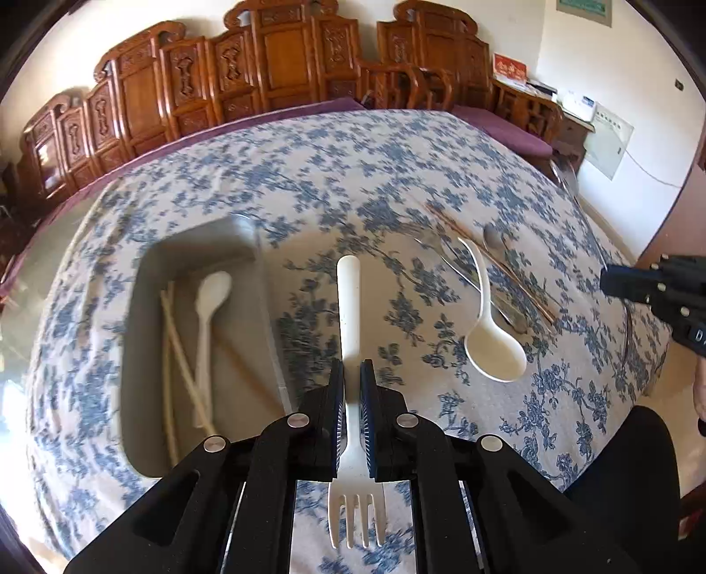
Relative to the camera, the point at [337, 95] sits at a depth of 1.017 m.
Relative to the camera, the point at [138, 179] sits at a depth of 0.425 m.
Relative to the camera, the point at [166, 164] sits at a depth of 0.456 m.
Relative to the camera, the point at [324, 116] sits at a depth of 0.559 m.
Relative to the camera, the point at [220, 236] sits at a depth of 0.238 m.
